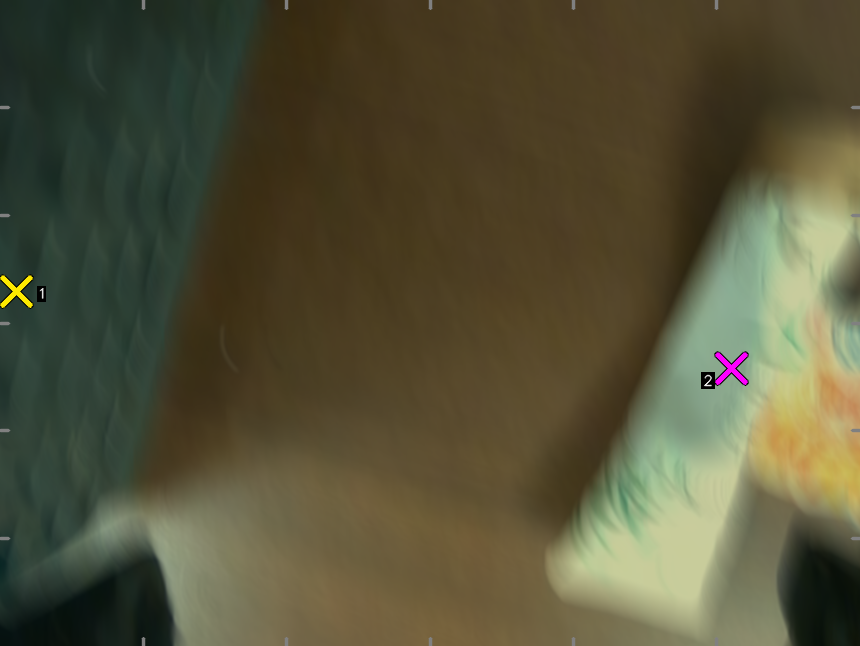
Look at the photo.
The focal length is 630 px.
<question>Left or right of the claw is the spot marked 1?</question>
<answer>Pretty sure it's left.</answer>
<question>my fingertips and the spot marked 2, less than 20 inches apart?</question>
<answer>yep</answer>
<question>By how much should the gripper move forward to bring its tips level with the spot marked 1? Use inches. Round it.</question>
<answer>I'd say 4 inches.</answer>
